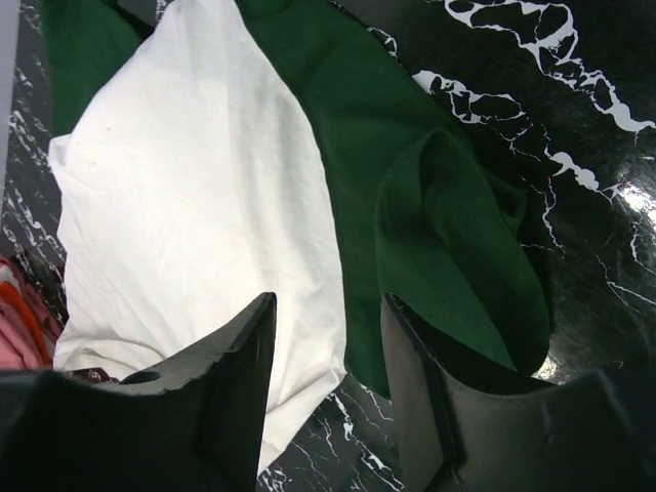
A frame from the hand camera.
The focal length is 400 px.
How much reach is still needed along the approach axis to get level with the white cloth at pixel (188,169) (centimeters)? 23.4 cm
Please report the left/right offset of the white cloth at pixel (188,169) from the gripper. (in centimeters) 13.9 cm to the left
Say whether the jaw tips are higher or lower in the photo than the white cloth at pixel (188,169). lower
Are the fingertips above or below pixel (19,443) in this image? above
